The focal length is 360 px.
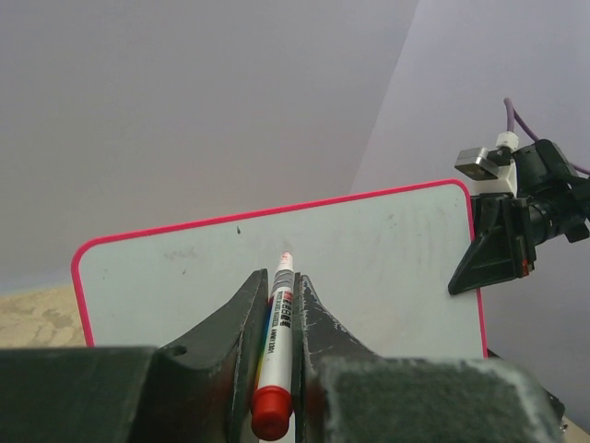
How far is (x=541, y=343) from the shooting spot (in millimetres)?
740

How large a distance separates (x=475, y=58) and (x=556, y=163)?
450 mm

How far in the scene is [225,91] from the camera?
2.128 ft

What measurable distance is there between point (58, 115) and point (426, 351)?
1.852ft

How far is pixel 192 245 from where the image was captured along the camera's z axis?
326 mm

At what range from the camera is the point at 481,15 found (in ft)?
2.513

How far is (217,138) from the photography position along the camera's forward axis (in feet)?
2.241

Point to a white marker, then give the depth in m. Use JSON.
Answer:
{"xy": [279, 318], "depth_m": 0.117}

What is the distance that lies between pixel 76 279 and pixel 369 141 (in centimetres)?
84.6

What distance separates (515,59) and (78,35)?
0.787 meters

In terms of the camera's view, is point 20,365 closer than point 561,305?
Yes

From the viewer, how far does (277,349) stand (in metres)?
0.102

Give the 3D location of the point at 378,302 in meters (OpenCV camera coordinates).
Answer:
(0.080, 0.080, 0.370)

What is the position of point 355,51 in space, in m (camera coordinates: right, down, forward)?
(0.123, -0.392, 0.810)

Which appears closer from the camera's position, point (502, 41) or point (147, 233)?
point (147, 233)

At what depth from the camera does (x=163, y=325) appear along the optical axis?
0.310 metres

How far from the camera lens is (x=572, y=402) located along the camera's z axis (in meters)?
0.713

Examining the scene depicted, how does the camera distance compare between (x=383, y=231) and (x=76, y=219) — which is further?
(x=76, y=219)
